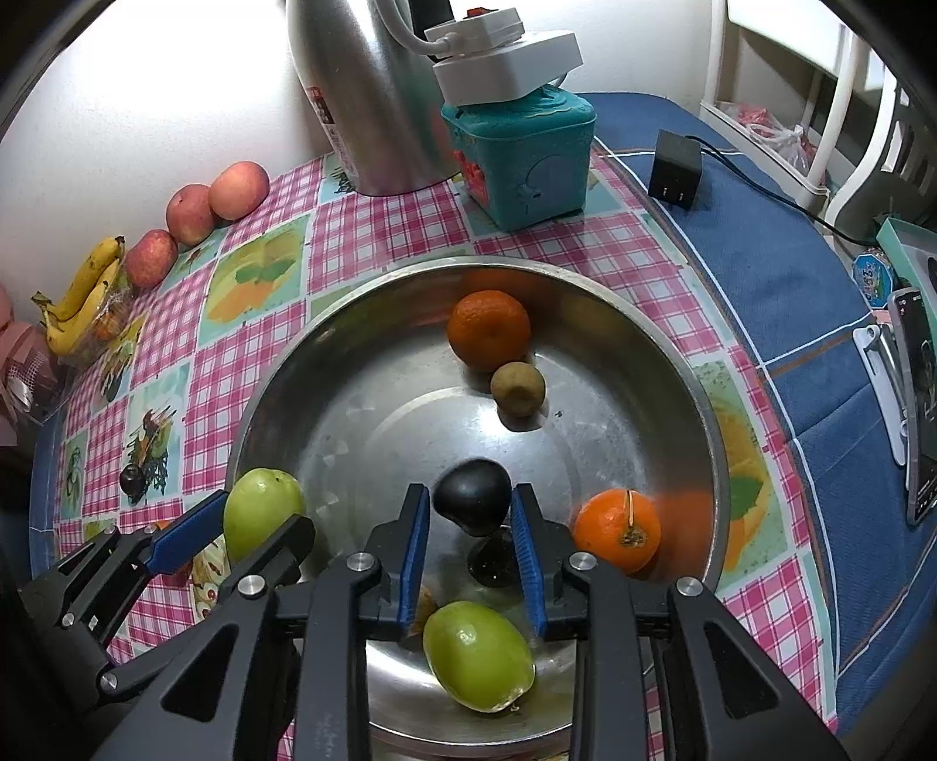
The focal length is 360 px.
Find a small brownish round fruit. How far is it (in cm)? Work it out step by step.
Position in the image: (517, 388)
Opposite edges: (506, 364), (531, 413)
Span in the image = √((531 − 506)² + (413 − 364)²) = 55 px
Physical span ≈ 2.5 cm
Distance from the camera = focal length × physical span ÷ span in the image = 360 × 2.5 ÷ 55 = 16.4 cm
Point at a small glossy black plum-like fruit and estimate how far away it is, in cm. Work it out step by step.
Position in the image: (472, 496)
Opposite edges: (455, 523), (497, 462)
Span in the image = √((497 − 455)² + (523 − 462)²) = 74 px
Physical span ≈ 2.5 cm
Distance from the camera = focal length × physical span ÷ span in the image = 360 × 2.5 ÷ 74 = 12.2 cm
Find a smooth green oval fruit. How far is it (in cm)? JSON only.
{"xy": [478, 654], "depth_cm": 10.8}
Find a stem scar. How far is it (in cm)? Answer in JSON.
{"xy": [633, 535], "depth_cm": 11.8}
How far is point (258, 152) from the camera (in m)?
0.30
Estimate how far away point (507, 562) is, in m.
0.14
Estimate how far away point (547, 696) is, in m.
0.11
